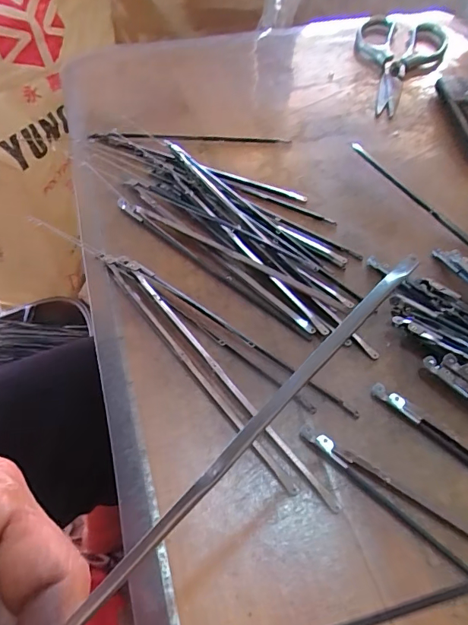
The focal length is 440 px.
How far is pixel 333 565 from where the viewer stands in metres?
0.19

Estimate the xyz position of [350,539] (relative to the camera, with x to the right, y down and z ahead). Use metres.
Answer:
(0.052, 0.100, 0.196)

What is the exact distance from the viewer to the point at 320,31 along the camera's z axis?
1.695 feet

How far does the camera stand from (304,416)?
0.757 feet

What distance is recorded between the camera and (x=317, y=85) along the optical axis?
435mm

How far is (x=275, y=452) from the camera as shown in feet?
0.71

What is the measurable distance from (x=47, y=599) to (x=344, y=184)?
0.32 metres

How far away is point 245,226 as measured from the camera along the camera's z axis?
30.3 centimetres

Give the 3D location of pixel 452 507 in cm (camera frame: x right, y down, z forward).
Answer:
(10.1, 9.0, 20.4)

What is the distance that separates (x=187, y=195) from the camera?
0.32 m

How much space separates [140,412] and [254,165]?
22.5 centimetres

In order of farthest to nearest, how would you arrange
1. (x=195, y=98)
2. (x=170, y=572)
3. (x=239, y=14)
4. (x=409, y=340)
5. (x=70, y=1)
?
(x=239, y=14), (x=70, y=1), (x=195, y=98), (x=409, y=340), (x=170, y=572)

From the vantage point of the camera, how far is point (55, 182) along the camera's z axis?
2.432ft

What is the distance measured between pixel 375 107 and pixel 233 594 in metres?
0.40

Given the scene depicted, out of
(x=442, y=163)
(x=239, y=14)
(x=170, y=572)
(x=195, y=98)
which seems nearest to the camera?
(x=170, y=572)

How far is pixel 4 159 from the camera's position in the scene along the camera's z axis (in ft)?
2.12

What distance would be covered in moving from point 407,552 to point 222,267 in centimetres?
18.4

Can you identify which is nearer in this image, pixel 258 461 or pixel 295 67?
pixel 258 461

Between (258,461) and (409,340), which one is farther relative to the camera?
(409,340)

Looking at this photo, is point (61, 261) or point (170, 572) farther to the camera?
point (61, 261)

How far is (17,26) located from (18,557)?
669mm

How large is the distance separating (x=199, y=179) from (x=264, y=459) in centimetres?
20.8

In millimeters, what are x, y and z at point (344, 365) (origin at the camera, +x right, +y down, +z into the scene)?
(62, 30, 247)
